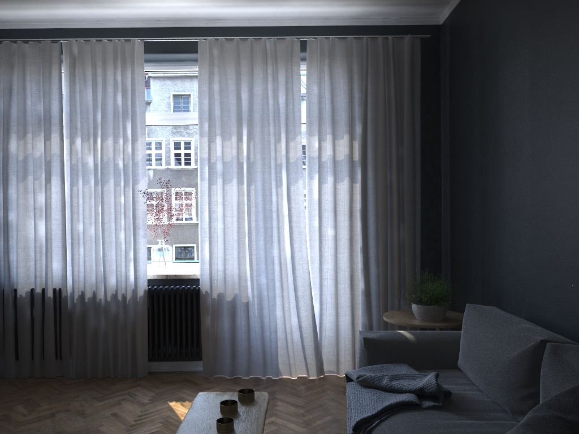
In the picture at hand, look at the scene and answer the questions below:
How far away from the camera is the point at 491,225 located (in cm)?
329

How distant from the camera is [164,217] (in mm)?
4518

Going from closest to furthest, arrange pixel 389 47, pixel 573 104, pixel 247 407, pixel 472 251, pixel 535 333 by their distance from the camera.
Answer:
pixel 247 407 → pixel 535 333 → pixel 573 104 → pixel 472 251 → pixel 389 47

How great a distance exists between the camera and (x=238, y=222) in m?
4.11

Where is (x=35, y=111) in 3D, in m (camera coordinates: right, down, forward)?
(-2.08, -0.94, 4.12)

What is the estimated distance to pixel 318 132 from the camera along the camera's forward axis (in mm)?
4123

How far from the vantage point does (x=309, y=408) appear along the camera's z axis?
3.42 metres

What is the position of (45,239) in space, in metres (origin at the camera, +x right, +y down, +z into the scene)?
(-2.00, 0.12, 4.11)

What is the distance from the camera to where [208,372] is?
4156 mm

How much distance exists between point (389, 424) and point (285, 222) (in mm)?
2150

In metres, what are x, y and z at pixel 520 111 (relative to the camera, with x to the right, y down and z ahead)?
(1.32, -0.65, 2.86)

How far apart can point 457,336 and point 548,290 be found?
0.63 m

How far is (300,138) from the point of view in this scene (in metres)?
4.13

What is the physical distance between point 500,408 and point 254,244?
7.49 feet

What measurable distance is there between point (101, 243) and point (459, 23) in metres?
3.33

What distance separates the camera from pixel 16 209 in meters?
4.15

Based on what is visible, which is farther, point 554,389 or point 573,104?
point 573,104

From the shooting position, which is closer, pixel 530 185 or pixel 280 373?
pixel 530 185

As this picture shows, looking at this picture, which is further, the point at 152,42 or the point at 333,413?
the point at 152,42

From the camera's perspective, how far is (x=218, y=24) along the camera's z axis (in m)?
4.27

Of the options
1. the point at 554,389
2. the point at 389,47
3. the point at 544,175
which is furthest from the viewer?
the point at 389,47

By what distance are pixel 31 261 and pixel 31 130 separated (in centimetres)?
108

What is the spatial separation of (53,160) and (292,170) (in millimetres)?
1979
